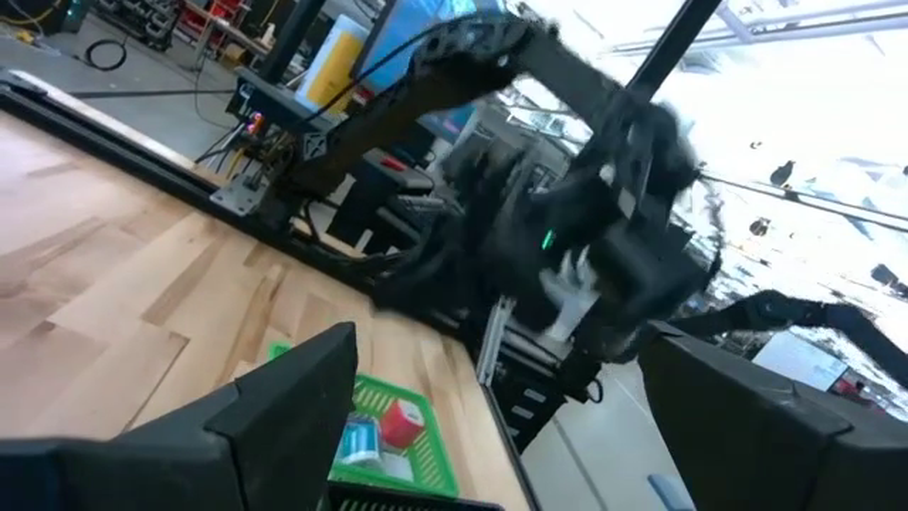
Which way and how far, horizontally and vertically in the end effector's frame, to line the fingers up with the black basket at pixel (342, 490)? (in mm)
81mm to the left, 171mm down
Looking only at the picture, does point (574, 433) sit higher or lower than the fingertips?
lower
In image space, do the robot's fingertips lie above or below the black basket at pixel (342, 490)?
above
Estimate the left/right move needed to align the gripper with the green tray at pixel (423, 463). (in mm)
39mm to the left
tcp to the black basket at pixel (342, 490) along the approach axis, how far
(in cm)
approximately 11.7cm
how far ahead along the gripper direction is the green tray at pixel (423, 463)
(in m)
approximately 0.199m
